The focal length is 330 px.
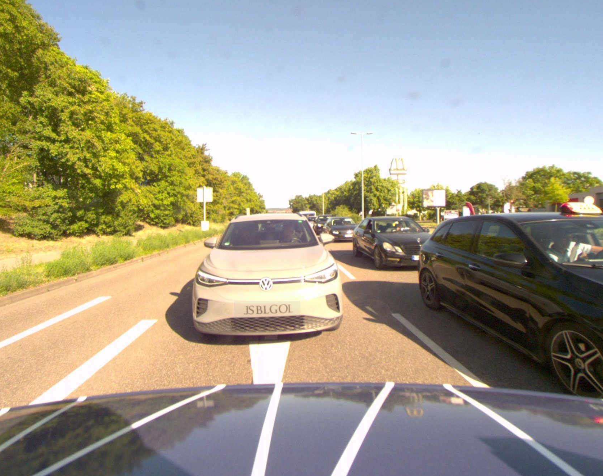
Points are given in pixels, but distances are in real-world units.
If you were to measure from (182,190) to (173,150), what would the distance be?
3.81 metres

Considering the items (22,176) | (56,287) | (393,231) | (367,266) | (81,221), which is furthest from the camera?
(81,221)

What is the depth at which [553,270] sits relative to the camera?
4.23 m

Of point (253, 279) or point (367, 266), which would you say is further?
point (367, 266)

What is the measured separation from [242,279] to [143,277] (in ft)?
23.0

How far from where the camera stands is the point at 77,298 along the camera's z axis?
7.24 meters

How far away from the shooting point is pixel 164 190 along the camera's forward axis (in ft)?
90.2

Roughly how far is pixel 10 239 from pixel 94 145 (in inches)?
205

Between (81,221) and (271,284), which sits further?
(81,221)

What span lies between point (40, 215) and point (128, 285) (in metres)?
8.97

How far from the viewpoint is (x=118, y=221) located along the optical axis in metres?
19.3

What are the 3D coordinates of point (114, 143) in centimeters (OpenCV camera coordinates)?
(-973, -487, 1601)

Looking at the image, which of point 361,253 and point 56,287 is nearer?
point 56,287

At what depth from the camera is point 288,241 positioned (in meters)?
5.03

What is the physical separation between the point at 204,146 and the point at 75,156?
32469mm

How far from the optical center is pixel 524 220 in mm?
45265

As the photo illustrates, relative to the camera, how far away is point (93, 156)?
47.7ft

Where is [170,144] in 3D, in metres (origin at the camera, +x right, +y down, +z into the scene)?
(-12.43, -8.84, 29.53)

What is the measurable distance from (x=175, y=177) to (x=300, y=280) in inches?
1062

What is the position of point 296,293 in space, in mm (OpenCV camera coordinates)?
(-82, 605, 3661)

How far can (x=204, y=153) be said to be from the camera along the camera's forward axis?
45407 millimetres

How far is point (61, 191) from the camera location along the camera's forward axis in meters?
14.5

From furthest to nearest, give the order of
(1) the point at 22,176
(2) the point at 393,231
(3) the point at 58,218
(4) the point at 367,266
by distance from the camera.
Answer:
(1) the point at 22,176, (3) the point at 58,218, (2) the point at 393,231, (4) the point at 367,266
